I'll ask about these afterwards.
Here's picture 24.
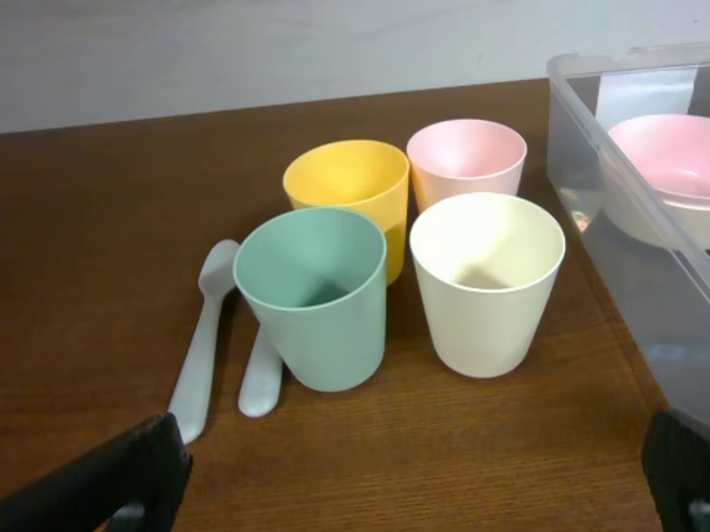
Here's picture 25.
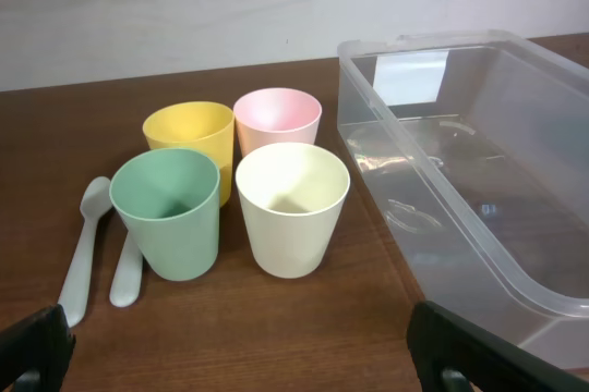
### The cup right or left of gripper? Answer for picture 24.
right

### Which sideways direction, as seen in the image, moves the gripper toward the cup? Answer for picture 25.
left

